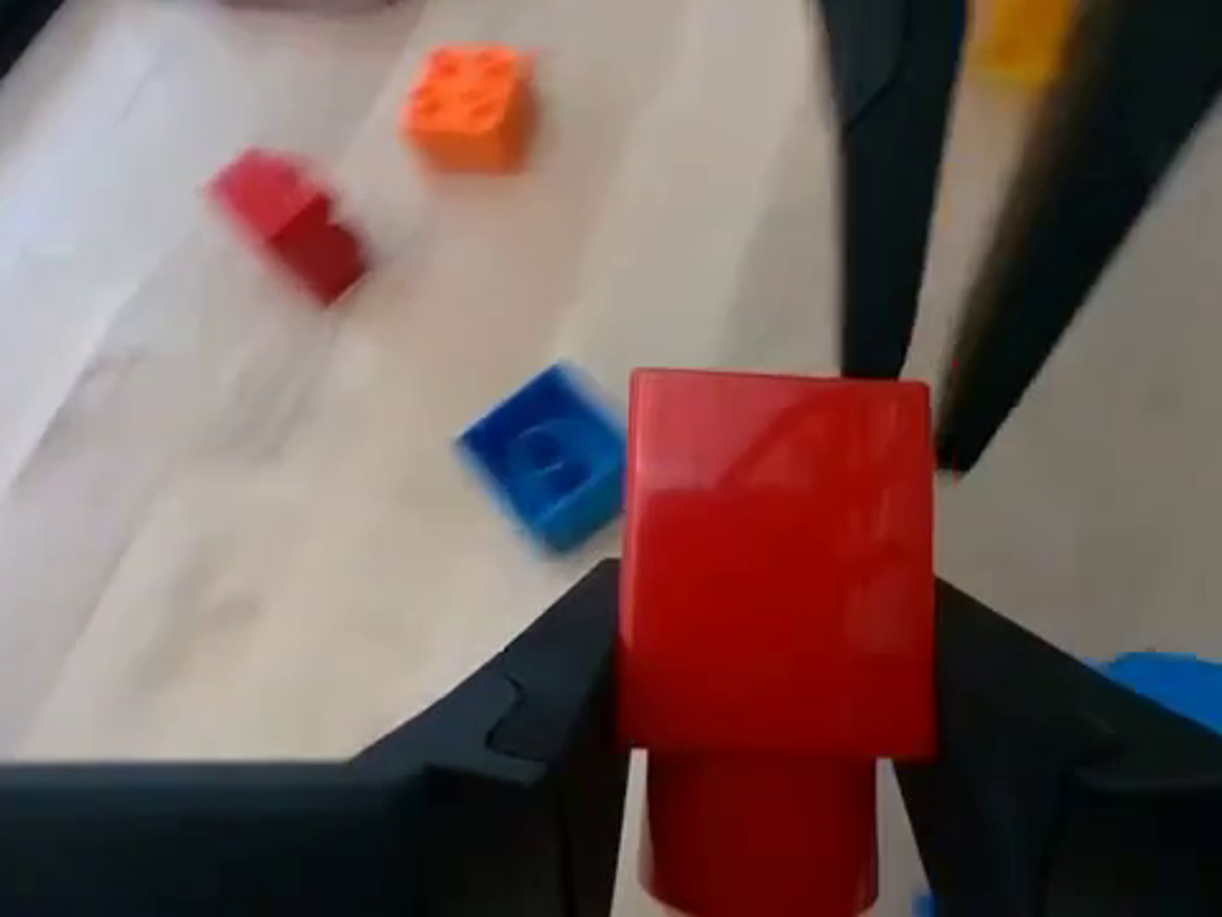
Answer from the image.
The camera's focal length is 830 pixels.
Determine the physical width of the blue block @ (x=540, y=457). 3.1 cm
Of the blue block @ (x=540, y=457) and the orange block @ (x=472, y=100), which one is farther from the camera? The orange block
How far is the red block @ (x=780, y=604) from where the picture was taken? 8.1 cm
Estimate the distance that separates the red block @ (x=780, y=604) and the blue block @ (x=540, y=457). 12.0 cm
